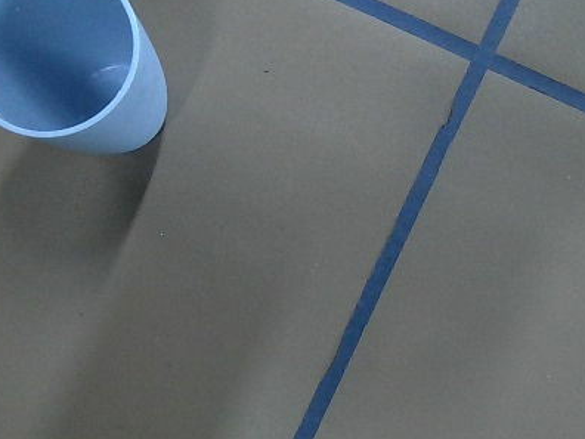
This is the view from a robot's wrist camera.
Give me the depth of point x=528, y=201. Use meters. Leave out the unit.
0.383

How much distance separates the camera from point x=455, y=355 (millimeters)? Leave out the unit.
378

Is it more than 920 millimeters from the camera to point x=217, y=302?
No.

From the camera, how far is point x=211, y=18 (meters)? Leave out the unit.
0.401

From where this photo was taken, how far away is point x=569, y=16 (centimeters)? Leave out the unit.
39.1

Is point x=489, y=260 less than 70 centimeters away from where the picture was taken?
Yes.

